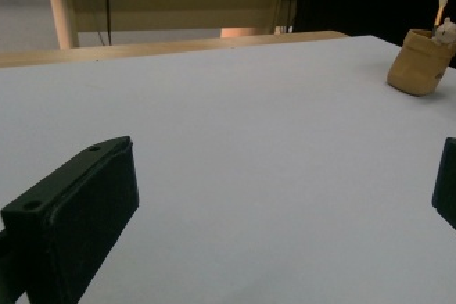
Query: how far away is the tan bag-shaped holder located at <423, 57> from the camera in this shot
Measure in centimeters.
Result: 41.0 cm
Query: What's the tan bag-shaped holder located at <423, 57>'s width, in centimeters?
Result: 6.2 cm
